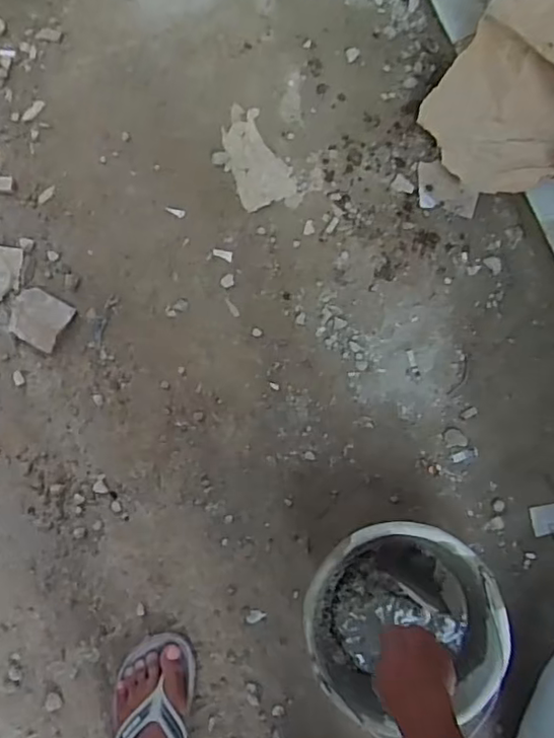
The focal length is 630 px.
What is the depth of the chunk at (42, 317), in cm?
95.7
